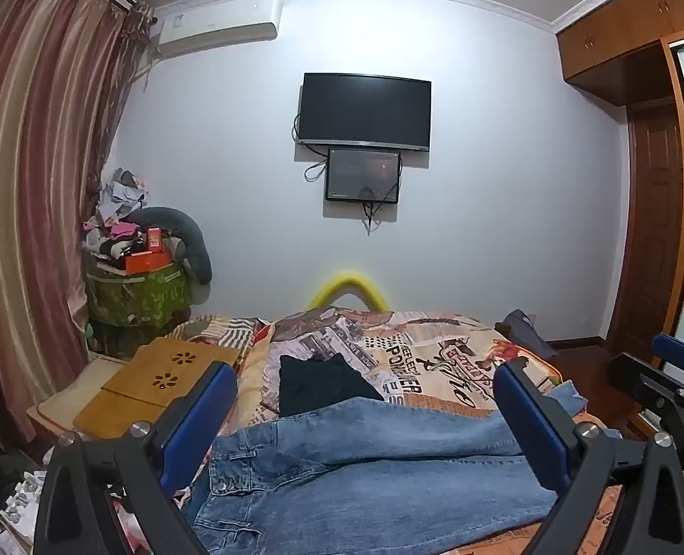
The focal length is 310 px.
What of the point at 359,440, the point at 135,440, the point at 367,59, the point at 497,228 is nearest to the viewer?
the point at 135,440

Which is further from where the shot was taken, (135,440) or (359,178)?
(359,178)

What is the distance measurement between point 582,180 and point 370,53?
5.636 ft

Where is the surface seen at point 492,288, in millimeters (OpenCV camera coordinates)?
(976, 74, 1834)

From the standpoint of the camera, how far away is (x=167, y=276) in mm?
1506

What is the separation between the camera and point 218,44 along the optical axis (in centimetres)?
147.3

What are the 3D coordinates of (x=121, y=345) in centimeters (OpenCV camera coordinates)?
(-135.5, 41.1, 149.1)

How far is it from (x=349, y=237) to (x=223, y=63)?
142.2cm

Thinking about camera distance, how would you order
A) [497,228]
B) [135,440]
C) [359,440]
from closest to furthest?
[135,440]
[359,440]
[497,228]

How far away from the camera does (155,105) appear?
5.089ft

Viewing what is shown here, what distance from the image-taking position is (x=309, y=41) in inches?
58.09

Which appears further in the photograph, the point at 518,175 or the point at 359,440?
the point at 518,175

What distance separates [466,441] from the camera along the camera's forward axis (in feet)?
1.401

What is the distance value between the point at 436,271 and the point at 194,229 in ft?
4.788

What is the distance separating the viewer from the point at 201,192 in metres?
1.687

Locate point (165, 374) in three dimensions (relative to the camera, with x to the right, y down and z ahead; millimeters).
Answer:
(-509, 274, 745)

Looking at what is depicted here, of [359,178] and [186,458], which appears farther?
[359,178]

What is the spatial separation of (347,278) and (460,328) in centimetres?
91.1

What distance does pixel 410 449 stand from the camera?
0.410 m

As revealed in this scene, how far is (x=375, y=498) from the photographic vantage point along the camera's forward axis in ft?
1.000

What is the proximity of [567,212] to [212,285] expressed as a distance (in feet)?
8.041

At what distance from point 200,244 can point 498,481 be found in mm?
1760

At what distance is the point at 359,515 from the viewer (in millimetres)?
272
